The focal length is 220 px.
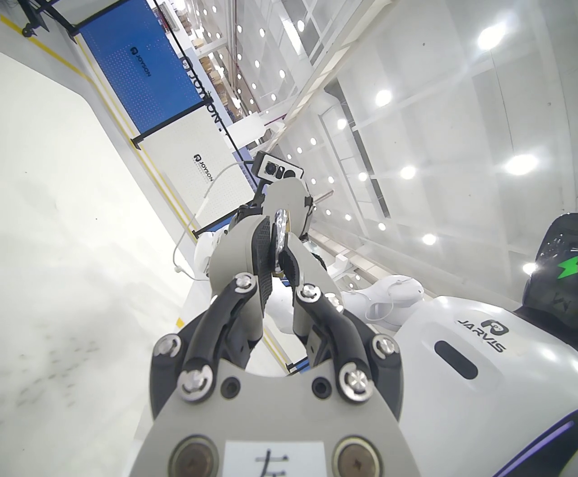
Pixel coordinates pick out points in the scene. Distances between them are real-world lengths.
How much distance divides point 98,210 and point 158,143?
281.1 centimetres

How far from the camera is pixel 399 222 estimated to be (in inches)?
204.35

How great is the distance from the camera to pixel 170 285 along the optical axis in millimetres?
534

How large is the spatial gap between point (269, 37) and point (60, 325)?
22.839 ft

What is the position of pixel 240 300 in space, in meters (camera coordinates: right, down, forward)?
(-0.016, 0.025, 0.086)

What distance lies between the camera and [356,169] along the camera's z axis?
5488 millimetres

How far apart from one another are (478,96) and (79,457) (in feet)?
14.633

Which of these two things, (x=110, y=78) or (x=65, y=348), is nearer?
(x=65, y=348)

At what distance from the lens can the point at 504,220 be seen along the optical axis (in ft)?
10.712

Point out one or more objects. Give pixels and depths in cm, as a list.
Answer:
- white sticker (272,459): 4.6 cm
- blue panel (145,68): 242.3 cm
- white panel (198,162): 282.1 cm

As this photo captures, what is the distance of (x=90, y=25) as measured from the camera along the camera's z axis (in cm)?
216.6

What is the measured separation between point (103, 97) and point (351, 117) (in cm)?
455.5

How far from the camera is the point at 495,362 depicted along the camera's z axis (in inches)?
10.60

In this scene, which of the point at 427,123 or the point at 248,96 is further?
the point at 248,96

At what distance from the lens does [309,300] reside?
8.9 cm

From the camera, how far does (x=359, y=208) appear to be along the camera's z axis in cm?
611.0

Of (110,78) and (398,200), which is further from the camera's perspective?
(398,200)

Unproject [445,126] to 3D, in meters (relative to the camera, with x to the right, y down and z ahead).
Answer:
(2.642, -1.808, 3.324)
